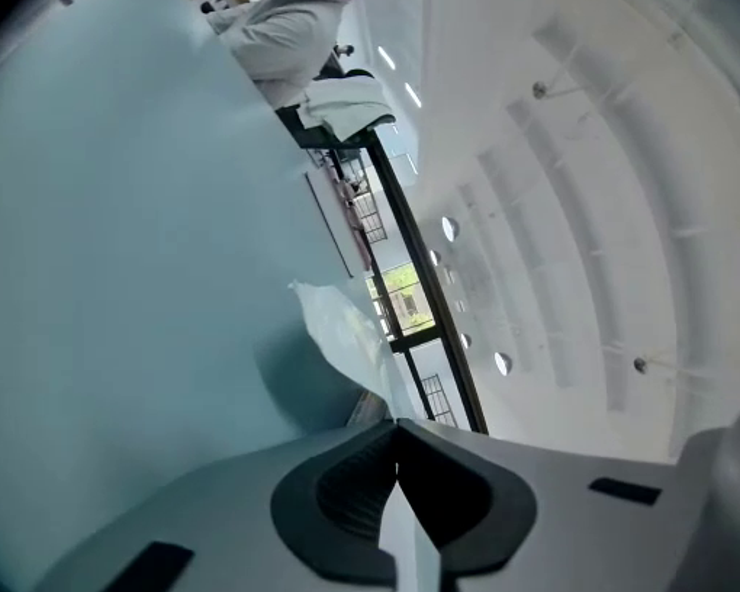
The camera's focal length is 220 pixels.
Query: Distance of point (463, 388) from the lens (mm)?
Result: 868 mm.
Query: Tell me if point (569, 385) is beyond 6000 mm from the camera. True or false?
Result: False.
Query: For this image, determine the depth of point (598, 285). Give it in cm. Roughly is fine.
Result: 235 cm.
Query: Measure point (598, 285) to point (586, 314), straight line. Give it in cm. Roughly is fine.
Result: 62 cm.
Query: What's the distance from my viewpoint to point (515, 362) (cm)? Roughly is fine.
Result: 515 cm.
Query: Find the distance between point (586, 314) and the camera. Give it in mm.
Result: 2681 mm.
